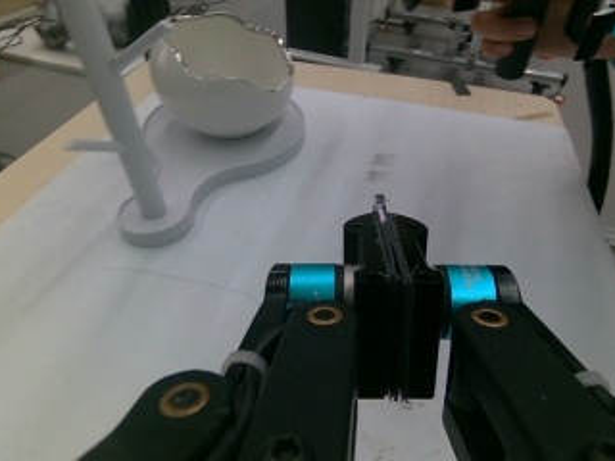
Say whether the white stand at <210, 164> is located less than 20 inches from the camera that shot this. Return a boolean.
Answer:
true
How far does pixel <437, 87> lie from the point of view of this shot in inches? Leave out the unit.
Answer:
23.3
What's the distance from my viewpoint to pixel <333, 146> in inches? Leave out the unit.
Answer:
17.5
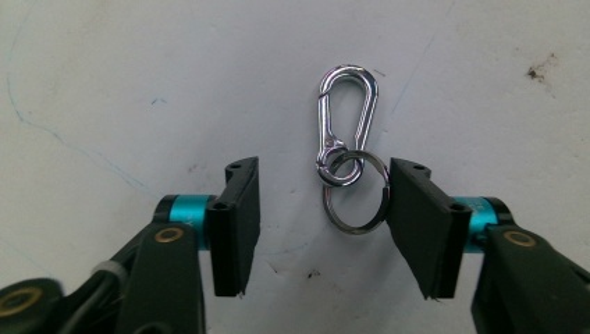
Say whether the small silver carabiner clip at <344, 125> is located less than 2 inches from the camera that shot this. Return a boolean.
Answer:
false
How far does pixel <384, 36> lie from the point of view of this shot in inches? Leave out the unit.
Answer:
4.8
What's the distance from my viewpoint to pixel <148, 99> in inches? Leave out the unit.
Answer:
5.2
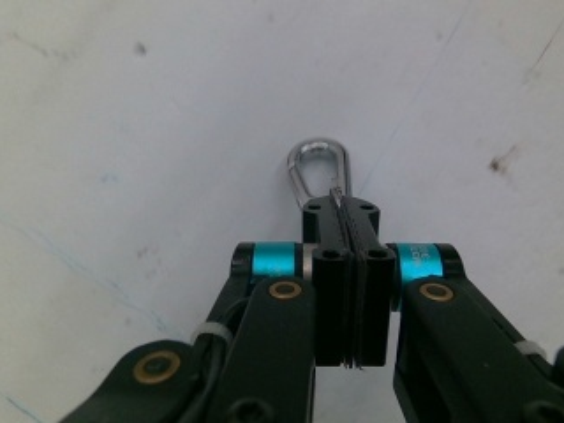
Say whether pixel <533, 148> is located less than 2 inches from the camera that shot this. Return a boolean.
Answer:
false
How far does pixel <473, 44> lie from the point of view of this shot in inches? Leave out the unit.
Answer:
5.9
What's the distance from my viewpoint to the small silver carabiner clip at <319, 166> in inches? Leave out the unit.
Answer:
5.8
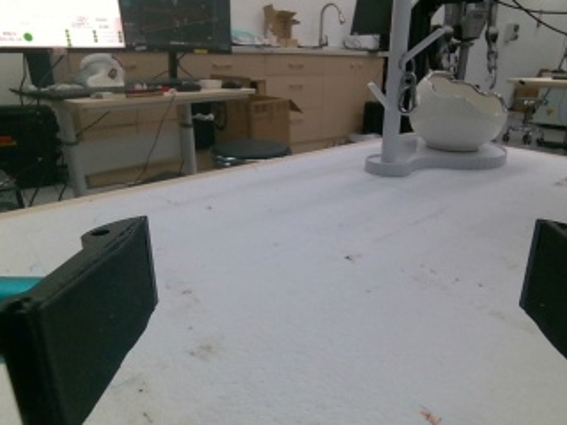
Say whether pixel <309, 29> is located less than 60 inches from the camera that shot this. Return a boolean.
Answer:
false
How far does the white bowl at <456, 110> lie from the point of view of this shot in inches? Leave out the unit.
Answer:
19.5
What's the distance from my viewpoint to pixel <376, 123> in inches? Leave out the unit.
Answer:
127.1
